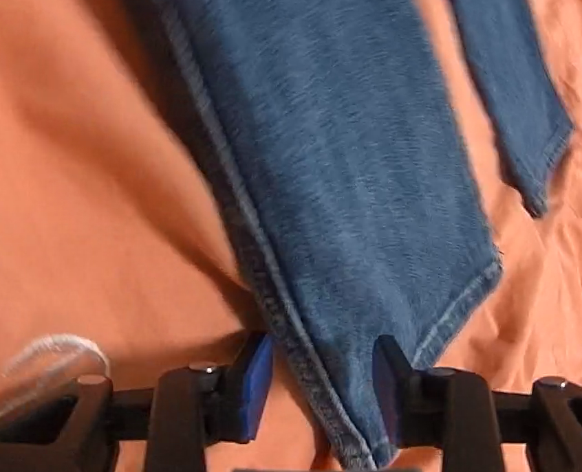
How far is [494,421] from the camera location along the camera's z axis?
0.247 ft

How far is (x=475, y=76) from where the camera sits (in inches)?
11.49

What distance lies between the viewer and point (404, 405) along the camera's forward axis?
0.094m

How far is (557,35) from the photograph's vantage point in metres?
0.451

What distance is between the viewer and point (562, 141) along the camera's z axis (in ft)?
1.374

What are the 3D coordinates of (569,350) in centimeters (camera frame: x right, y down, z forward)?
(26.7, 11.3, 43.4)

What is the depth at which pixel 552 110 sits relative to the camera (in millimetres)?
398

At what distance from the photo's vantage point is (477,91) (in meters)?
0.297

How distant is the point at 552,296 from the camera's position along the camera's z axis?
15.99 inches

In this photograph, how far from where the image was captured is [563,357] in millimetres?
422
